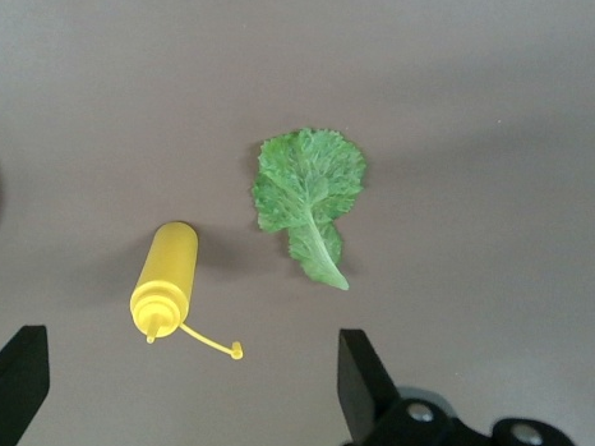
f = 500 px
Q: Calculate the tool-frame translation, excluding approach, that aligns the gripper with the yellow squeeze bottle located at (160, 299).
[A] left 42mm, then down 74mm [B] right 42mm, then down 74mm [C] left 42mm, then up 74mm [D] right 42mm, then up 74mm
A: A
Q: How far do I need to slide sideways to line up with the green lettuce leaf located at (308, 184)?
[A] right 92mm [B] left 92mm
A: A
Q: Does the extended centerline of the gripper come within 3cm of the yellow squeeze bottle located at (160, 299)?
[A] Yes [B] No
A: B
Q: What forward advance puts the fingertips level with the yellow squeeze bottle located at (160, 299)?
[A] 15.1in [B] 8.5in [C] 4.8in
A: B
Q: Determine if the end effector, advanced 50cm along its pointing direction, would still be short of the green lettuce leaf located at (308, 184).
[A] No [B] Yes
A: A
